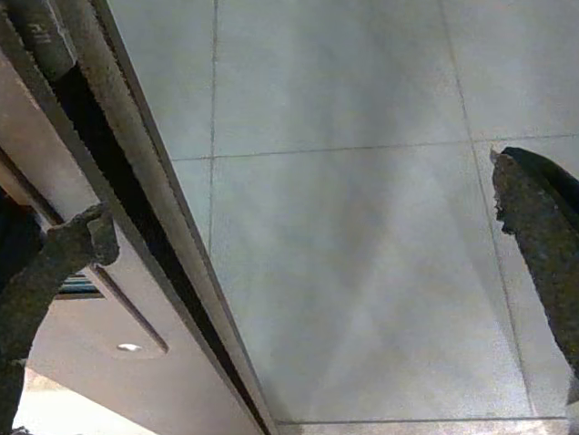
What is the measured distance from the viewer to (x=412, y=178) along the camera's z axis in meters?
1.319

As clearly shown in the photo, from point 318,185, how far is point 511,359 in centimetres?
52.2

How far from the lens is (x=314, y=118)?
1.391 meters

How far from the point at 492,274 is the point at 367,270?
9.88 inches

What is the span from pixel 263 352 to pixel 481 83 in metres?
0.800

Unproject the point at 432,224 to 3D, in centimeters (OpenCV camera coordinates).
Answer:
(29.8, 1.5, 127.5)

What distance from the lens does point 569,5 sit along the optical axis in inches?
57.81

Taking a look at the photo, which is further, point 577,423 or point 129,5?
point 129,5

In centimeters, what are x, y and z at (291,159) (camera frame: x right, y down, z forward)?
(-0.1, -13.5, 135.5)

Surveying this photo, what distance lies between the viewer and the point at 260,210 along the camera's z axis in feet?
4.297

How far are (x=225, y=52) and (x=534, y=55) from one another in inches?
29.47

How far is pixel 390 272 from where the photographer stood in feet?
4.077

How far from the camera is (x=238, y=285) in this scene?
48.80 inches

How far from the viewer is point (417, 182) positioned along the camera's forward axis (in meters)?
1.313

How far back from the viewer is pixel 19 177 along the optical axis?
0.561ft

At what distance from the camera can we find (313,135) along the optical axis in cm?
137.4

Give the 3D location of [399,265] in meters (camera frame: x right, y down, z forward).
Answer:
(0.222, 0.100, 1.246)

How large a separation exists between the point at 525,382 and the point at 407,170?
48.7 centimetres

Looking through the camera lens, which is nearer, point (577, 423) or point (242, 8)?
point (577, 423)

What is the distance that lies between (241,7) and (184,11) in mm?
157
